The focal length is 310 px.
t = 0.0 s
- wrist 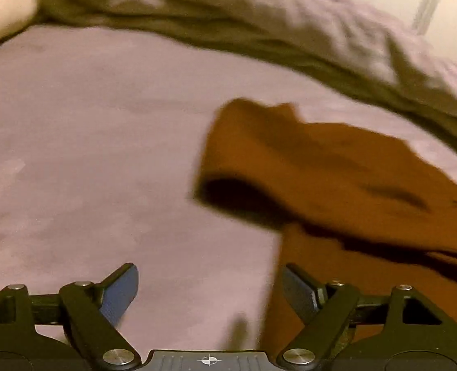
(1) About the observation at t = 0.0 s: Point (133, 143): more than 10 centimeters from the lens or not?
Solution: yes
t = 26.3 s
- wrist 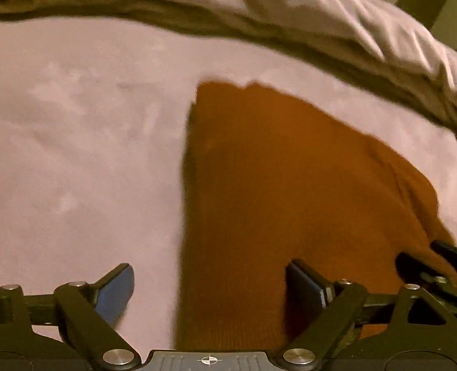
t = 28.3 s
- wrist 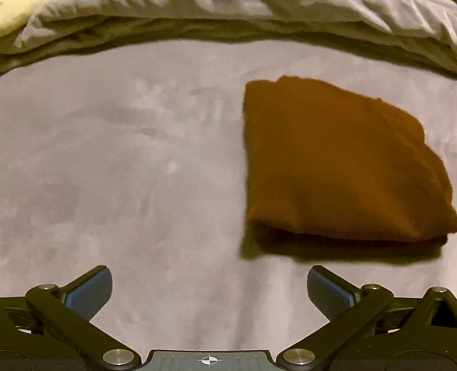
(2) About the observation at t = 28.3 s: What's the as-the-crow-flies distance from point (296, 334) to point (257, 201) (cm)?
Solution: Roughly 11.8 centimeters.
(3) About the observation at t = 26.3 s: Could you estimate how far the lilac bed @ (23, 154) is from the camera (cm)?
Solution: Around 20.4 centimeters.
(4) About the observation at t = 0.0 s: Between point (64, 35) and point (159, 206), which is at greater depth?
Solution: point (64, 35)
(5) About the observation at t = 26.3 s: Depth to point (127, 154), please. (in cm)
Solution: That's 23.9 centimeters.
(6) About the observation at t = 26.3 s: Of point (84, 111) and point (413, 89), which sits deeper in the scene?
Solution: Point (413, 89) is the more distant one.
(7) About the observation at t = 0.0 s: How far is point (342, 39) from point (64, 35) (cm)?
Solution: Somewhere around 48.3 centimeters.
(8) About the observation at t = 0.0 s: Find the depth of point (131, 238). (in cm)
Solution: 18.9 centimeters or so.
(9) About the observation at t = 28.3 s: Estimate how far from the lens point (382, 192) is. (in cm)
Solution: Looks like 26.2 centimeters.
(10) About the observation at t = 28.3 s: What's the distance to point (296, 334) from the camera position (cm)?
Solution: Its depth is about 22.5 centimeters.
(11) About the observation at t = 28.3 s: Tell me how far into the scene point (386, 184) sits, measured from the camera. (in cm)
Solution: Maybe 26.9 centimeters.
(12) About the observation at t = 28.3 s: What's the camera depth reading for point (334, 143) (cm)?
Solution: Approximately 29.6 centimeters.
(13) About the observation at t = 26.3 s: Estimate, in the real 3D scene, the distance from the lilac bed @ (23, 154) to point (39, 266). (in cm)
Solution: My estimate is 10.2 centimeters.
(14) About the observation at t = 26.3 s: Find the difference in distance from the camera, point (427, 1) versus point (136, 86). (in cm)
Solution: The gap is 191.5 centimeters.
